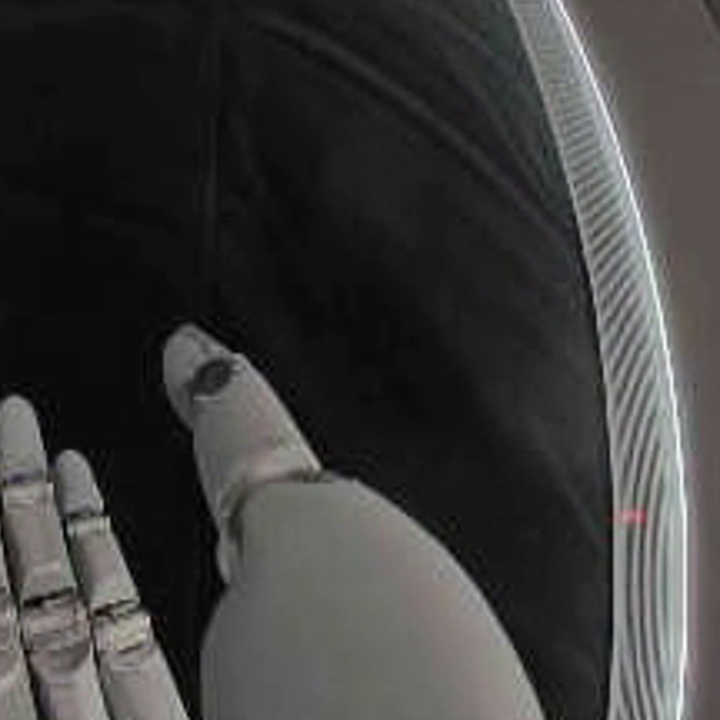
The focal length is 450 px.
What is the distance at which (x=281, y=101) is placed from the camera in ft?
2.328

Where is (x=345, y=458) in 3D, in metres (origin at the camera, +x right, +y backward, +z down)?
(-0.019, -0.604, 0.104)

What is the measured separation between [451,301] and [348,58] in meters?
0.413

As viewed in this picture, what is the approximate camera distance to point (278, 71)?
726 mm

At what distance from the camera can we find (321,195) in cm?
70.2

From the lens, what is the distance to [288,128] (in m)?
0.701

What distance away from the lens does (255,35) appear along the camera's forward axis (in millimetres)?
722

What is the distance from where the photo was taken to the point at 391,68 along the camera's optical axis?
3.009 ft

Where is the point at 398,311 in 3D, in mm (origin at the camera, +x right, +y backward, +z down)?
(61, -731, -61)

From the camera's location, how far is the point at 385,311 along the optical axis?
71.5cm

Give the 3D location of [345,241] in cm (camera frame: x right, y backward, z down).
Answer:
(-1.8, -70.3, -14.4)

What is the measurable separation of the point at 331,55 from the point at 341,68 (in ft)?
0.090

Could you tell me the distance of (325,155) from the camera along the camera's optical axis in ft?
2.395

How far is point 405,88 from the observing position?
920 millimetres
